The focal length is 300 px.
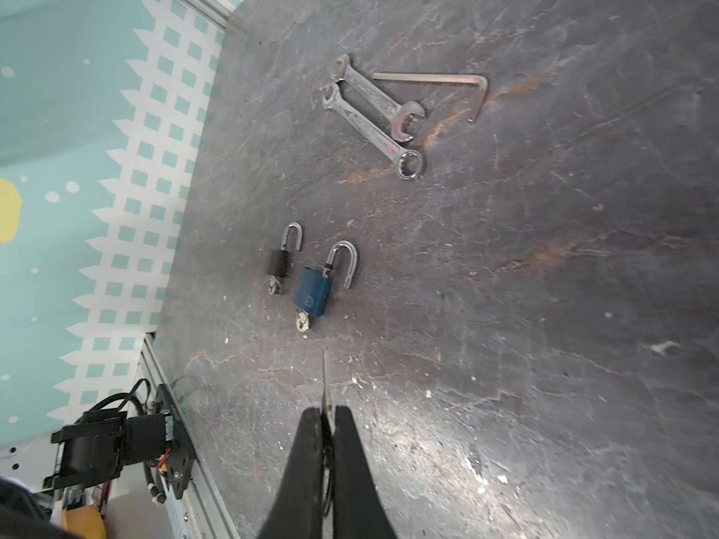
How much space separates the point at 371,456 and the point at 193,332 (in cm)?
39.3

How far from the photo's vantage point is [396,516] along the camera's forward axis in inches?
8.22

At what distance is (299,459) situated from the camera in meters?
0.072

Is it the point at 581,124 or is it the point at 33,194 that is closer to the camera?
the point at 581,124

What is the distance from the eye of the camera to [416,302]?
220 millimetres

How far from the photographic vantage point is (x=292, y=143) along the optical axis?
36.1 centimetres

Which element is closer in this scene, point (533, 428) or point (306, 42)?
point (533, 428)

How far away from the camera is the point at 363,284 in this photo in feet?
0.837

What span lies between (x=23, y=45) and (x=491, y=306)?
32.39 inches

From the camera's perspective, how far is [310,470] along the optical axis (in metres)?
0.068

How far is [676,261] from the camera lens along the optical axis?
5.61 inches

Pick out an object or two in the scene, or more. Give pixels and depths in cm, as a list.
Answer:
- black padlock (278, 262): 32.9 cm
- key (326, 373): 26.1 cm
- larger blue padlock (314, 291): 27.4 cm

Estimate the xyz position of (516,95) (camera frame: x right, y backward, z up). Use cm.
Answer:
(9.6, -19.4, 10.1)

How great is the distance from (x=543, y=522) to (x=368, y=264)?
0.172 meters

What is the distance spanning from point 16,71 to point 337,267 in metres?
0.694

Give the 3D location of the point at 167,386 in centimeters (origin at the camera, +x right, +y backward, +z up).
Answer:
(-36.0, -53.6, -20.6)

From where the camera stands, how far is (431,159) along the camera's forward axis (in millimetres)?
227

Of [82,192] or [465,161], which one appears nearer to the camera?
[465,161]
